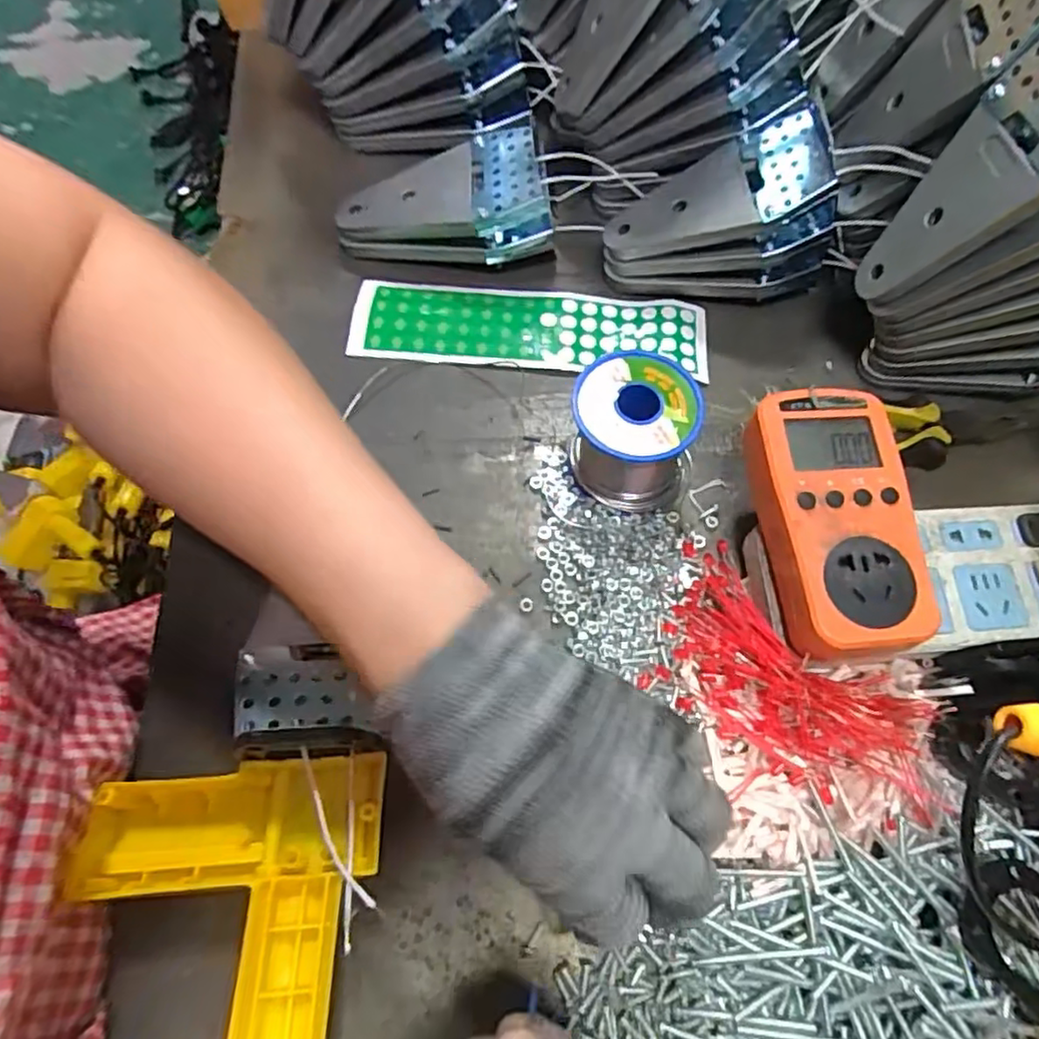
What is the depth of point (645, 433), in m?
0.323
